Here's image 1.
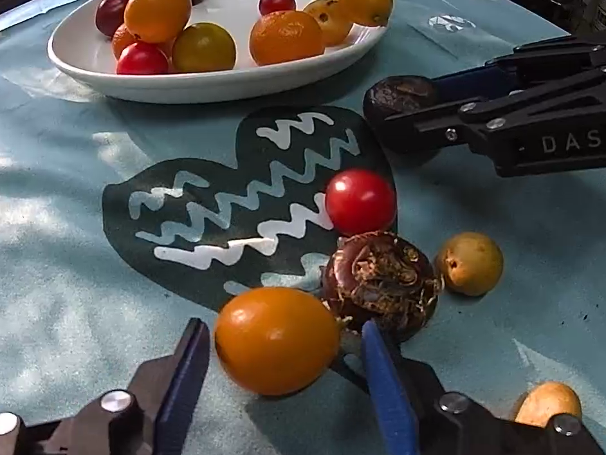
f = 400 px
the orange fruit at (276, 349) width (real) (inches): 1.5
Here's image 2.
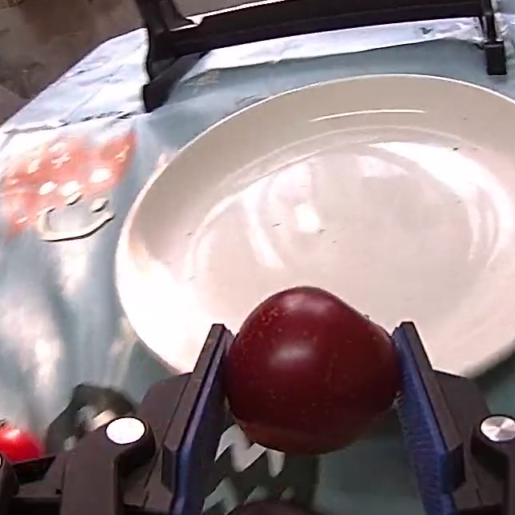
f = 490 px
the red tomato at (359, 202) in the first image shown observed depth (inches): 6.1
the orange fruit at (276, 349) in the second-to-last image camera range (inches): 4.3
